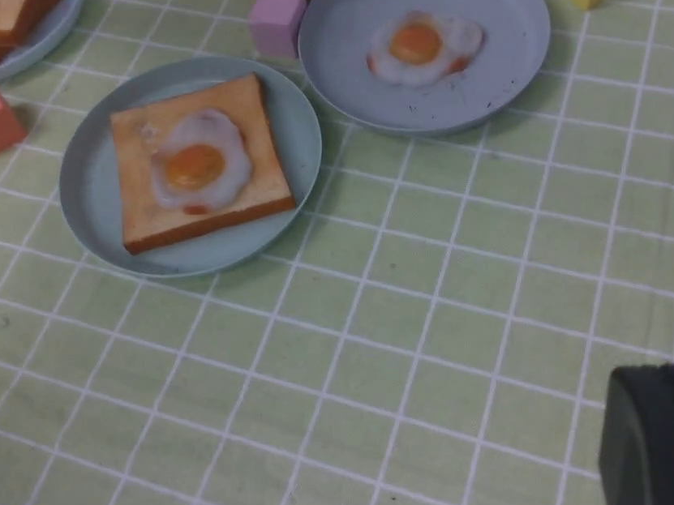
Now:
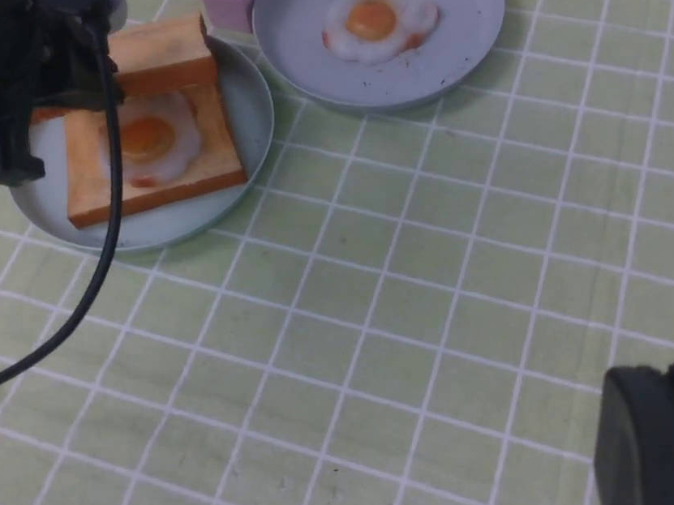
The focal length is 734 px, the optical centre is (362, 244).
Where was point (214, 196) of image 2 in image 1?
[264, 222]
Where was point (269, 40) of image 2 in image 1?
[314, 64]
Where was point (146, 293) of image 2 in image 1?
[200, 318]
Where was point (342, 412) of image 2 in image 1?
[397, 439]
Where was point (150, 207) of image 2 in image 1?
[202, 233]
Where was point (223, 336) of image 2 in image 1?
[276, 362]
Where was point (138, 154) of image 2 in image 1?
[189, 181]
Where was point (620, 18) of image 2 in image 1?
[668, 38]
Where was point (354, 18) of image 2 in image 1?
[399, 42]
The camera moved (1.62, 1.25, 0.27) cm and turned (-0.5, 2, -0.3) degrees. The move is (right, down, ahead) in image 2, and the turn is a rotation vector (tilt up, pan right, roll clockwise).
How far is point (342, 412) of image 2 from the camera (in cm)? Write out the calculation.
Same point in image 1: (397, 439)
Lens distortion: small
Corrected for the turn = (397, 439) rotated by (0.5, -2, 0.3) degrees = (370, 432)
Disparity in x = 370 − 342 = 28 px
Pixels from centre = 370 − 362 = 8 px
Depth = (focal length × move right − pixels from centre × move ahead) / disparity = (734 × 1.62 − 8 × 0.27) / 28 = (1189.08 − 2.16) / 28 = 1186.92 / 28 = 42.4 cm
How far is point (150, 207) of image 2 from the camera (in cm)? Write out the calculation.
Same point in image 1: (202, 233)
Lens distortion: small
Corrected for the turn = (202, 233) rotated by (0.5, -2, 0.3) degrees = (175, 226)
Disparity in x = 175 − 150 = 25 px
Pixels from centre = 175 − 362 = -187 px
Depth = (focal length × move right − pixels from centre × move ahead) / disparity = (734 × 1.62 − (-187) × 0.27) / 25 = (1189.08 − (-50.49)) / 25 = 1239.57 / 25 = 49.6 cm
